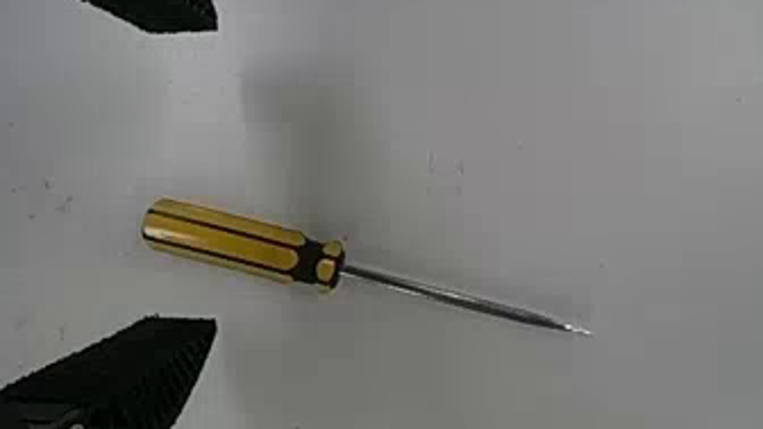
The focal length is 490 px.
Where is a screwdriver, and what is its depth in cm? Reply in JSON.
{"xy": [196, 232], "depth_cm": 18.8}
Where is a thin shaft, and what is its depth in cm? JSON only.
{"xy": [478, 305], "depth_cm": 20.3}
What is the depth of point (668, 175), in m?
0.207
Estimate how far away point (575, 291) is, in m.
0.203
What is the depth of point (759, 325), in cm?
20.2
